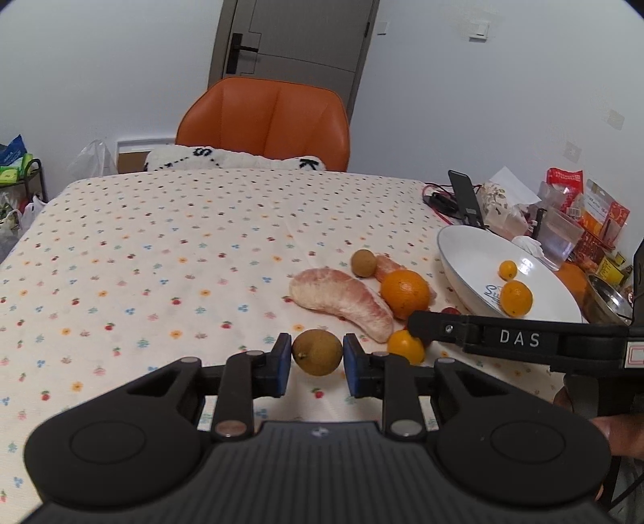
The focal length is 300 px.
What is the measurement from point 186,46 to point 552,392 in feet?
5.877

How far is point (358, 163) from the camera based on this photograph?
1.699m

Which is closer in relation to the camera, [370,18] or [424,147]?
[424,147]

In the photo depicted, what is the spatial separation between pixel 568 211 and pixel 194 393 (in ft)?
2.729

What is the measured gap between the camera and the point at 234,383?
0.081 metres

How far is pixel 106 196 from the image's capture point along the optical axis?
0.322m

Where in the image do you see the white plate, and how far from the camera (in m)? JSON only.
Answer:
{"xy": [463, 258], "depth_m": 0.337}

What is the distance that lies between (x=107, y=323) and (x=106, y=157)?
1.431 metres

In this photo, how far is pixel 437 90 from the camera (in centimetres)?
107.9

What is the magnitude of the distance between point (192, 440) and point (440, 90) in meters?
1.417

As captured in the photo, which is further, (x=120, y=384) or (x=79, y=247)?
(x=79, y=247)

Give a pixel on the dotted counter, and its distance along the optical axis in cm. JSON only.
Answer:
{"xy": [161, 250], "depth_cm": 25.7}

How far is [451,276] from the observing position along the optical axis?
0.262 meters

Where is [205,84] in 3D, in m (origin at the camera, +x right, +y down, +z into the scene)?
(-0.604, -0.978, 1.283)

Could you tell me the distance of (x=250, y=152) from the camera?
785 mm

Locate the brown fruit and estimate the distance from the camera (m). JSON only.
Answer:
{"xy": [317, 352], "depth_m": 0.142}

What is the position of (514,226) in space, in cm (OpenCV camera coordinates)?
(36.2, -7.9, 46.5)

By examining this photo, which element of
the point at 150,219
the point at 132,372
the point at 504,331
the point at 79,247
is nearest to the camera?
the point at 504,331

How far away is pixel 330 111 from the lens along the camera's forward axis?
71.9 centimetres

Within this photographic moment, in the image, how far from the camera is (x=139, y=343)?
17.1 cm
